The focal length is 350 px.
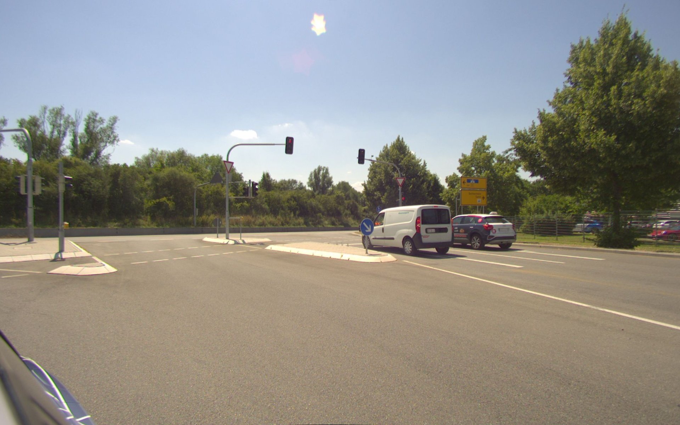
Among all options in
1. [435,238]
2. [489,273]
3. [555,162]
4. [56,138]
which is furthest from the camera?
[56,138]

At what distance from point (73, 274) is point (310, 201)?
202ft

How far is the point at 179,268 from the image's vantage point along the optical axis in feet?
31.7

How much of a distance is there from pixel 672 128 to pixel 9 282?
21425mm

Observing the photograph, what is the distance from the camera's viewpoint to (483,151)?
87.5 ft

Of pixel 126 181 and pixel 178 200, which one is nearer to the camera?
pixel 126 181

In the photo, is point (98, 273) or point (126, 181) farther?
point (126, 181)

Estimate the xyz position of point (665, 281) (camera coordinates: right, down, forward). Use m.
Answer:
(6.68, 1.38, 7.13)

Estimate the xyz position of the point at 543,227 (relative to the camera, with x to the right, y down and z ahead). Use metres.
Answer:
(20.20, 1.57, 34.20)

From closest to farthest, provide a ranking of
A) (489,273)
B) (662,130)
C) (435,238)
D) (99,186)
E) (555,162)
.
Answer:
(489,273) → (435,238) → (662,130) → (555,162) → (99,186)

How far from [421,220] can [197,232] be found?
3719cm

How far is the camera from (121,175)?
41.6m

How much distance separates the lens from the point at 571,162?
1673cm

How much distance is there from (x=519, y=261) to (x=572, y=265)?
1.31 meters

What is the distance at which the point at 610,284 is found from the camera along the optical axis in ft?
22.9

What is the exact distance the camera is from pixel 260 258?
12.3m

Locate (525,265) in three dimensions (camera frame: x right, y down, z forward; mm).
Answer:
(5304, 1459, 9813)

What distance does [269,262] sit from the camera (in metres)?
11.1

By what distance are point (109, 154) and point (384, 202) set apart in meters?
37.0

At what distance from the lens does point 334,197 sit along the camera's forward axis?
77814 millimetres

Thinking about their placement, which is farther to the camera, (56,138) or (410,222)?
(56,138)

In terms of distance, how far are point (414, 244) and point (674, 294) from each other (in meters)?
7.40

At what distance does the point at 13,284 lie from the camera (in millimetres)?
7415
